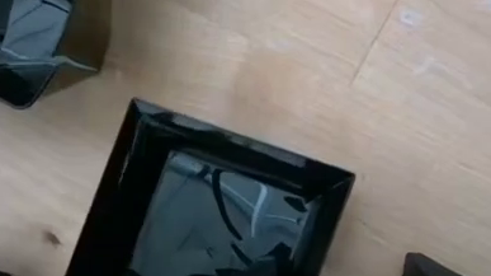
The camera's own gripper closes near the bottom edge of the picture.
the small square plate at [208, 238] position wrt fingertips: left by 3.5 cm, up by 0.6 cm, forward by 0.7 cm
